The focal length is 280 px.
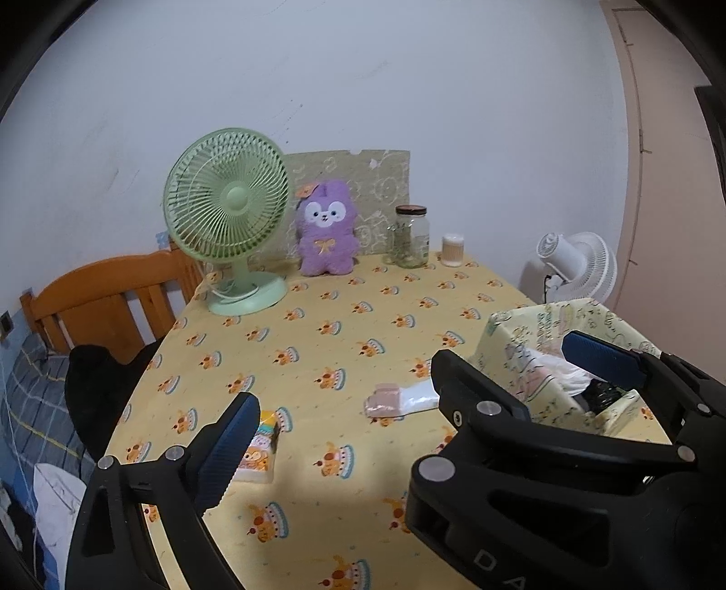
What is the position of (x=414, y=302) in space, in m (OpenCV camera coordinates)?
(0.087, -0.027, 0.500)

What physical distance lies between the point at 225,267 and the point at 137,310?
0.343 meters

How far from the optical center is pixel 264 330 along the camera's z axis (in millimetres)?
435

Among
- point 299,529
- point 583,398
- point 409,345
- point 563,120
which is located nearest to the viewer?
point 299,529

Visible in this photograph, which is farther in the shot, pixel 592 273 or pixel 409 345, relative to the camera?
pixel 592 273

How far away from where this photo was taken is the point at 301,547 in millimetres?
161

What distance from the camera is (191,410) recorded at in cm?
28.2

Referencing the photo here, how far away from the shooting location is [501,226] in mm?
768

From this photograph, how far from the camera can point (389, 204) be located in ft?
2.238

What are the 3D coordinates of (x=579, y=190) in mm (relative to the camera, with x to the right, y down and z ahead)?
(801, -478, 740)

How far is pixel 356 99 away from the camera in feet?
1.723

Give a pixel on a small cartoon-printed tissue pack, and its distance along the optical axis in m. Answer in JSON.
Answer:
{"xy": [261, 449], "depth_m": 0.220}

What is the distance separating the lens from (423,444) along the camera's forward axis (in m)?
0.251

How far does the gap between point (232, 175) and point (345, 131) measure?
1.176 ft

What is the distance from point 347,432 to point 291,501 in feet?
0.305

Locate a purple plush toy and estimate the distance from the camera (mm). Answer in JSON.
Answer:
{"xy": [325, 229], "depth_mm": 581}

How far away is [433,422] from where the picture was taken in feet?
0.896

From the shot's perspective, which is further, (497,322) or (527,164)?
(527,164)

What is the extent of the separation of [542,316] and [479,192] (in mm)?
572
